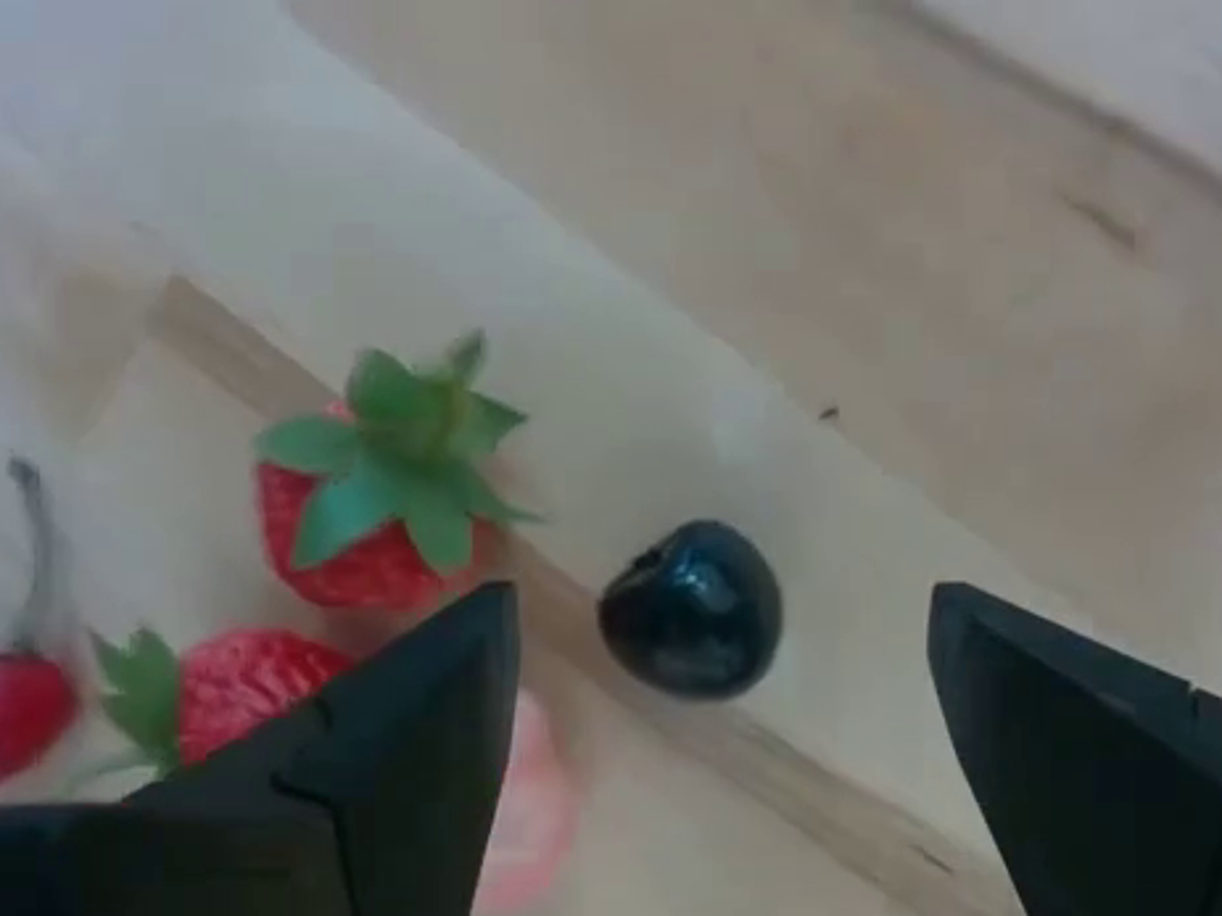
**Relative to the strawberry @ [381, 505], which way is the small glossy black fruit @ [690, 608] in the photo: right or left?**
right

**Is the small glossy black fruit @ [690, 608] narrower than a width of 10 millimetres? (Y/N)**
N

